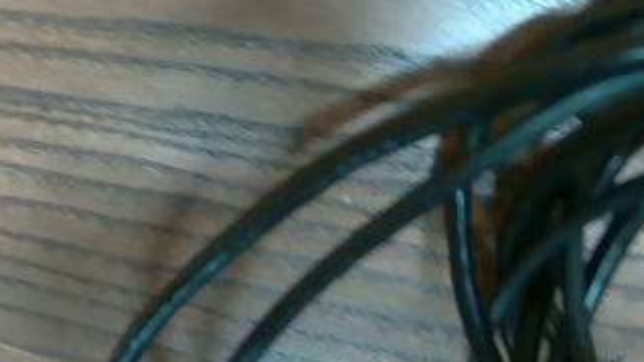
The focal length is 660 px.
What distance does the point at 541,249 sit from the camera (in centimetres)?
11.5

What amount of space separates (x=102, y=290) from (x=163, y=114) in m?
0.040

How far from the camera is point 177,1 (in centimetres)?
13.1

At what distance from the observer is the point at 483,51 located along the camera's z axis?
13.0cm

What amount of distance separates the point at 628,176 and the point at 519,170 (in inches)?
0.77

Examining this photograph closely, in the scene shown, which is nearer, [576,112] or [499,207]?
[576,112]

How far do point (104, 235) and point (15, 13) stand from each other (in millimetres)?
50

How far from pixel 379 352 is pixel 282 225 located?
0.110ft

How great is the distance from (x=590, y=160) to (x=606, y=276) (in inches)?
1.13

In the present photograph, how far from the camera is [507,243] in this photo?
0.396 feet

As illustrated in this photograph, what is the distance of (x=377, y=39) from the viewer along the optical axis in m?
0.130

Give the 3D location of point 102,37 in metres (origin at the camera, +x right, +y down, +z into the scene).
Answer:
(-0.045, -0.029, 0.133)

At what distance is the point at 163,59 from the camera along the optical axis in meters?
0.133

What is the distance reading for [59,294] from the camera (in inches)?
5.50

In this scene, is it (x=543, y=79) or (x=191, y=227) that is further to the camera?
(x=191, y=227)

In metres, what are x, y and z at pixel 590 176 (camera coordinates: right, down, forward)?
(0.046, -0.001, 0.113)

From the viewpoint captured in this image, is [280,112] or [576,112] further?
[280,112]

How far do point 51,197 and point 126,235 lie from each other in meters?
0.018

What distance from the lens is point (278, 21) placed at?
0.131 meters

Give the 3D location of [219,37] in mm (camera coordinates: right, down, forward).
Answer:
(-21, -29, 132)

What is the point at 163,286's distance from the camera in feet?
0.454
